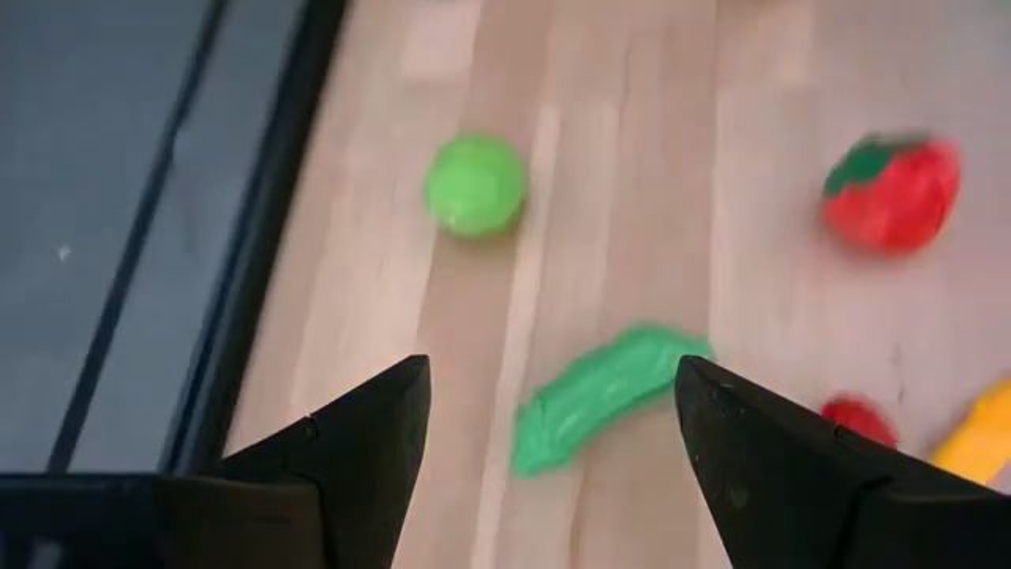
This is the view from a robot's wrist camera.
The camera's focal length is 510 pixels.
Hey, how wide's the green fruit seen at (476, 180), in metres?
0.048m
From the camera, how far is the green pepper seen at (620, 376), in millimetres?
209mm
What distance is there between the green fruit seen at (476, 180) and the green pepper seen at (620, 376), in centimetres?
11.1cm
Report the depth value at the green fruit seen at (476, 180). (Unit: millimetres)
242mm
